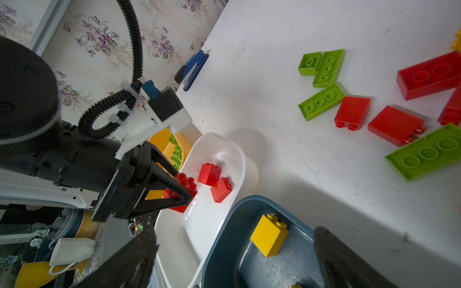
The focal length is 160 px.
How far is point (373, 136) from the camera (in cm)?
21.5
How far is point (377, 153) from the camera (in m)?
0.21
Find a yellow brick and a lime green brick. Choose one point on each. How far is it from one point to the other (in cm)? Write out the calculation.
Yellow brick: at (268, 237), depth ≈ 22.0 cm
Lime green brick: at (332, 60), depth ≈ 28.4 cm
Difference across the image ≈ 28.6 cm
Depth difference = 28.4 - 22.0 = 6.4 cm
Distance = √(difference across the image² + depth difference²) = √(28.6² + 6.4²) = 29.3 cm
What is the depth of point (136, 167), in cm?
18.8
